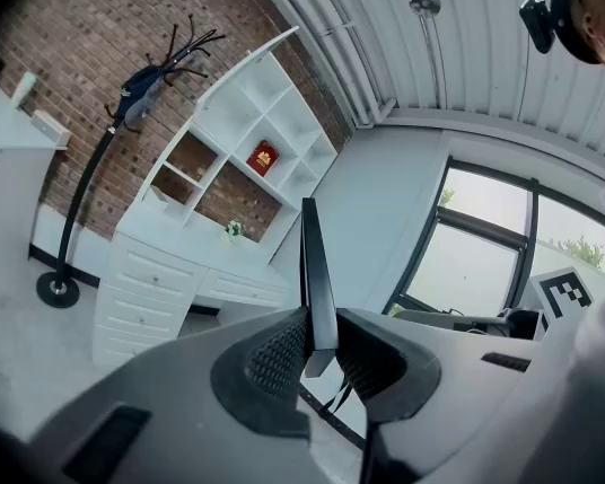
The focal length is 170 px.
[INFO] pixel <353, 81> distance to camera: 1.22 metres
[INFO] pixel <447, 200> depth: 1.33 metres
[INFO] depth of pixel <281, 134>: 1.07 metres
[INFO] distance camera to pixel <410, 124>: 1.44 metres
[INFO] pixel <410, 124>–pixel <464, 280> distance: 1.71 metres
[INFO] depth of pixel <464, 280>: 1.06 metres
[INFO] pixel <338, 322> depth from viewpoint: 0.10 metres
